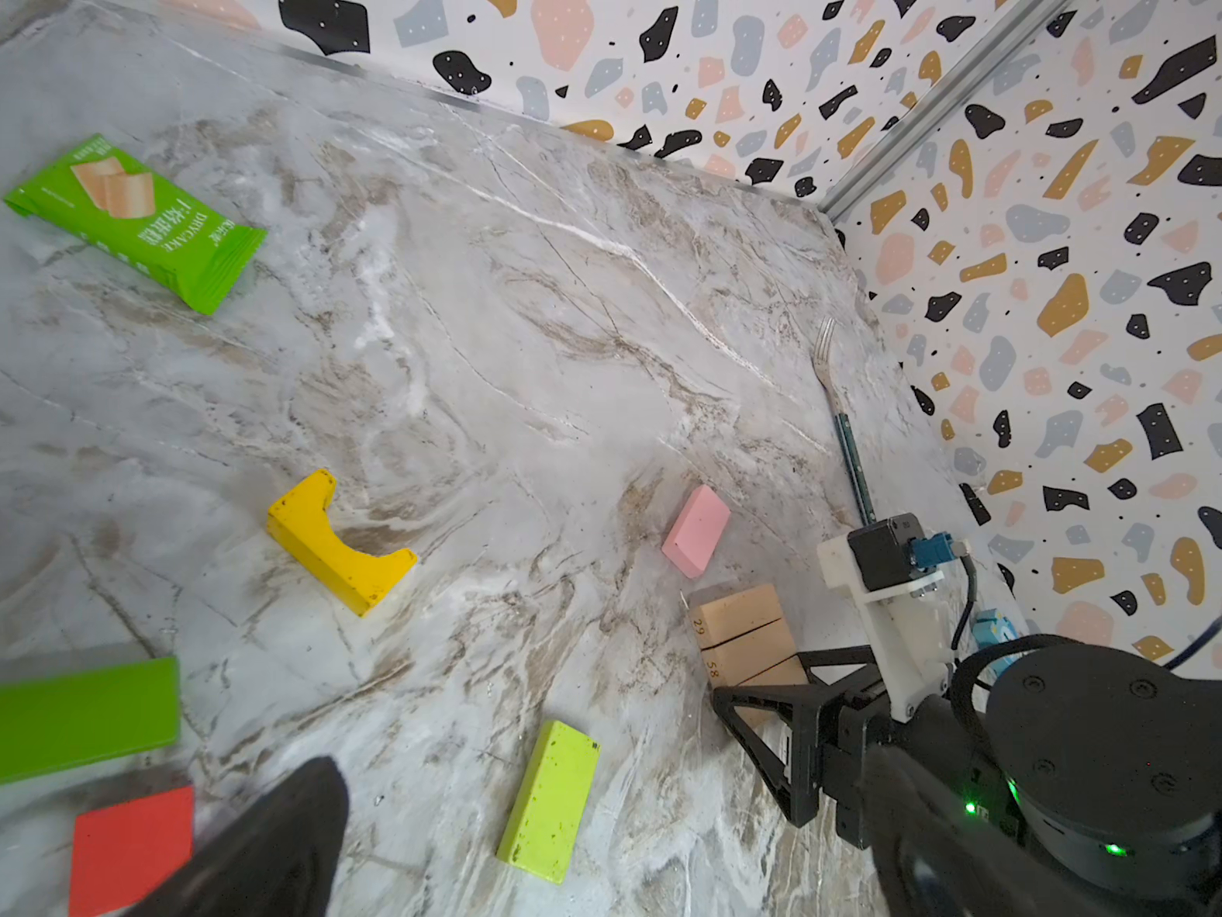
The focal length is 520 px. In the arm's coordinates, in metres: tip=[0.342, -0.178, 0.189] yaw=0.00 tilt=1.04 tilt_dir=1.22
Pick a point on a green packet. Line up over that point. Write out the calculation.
Green packet: pixel (96, 192)
Going straight down, the gripper lands at: (393, 788)
Offset right in the picture ≈ -0.174 m
Offset up in the picture ≈ 0.229 m
Picture right, in the arm's axes = (cos(yaw), sin(yaw)) = (cos(0.00), sin(0.00)) = (1.000, 0.000)
Picture up, in the arm's axes = (-sin(yaw), cos(yaw)) = (0.000, 1.000)
Move = offset right · picture right + offset up · picture up = -0.174 · (1.000, 0.000) + 0.229 · (0.000, 1.000) = (-0.174, 0.229) m
Goal = tip + move = (0.342, -0.178) + (-0.174, 0.229) = (0.168, 0.051) m
Distance to move = √((-0.174)² + 0.229²) = 0.288 m
Already lined up (within 0.02 m)? 0.288 ≥ 0.02, so no
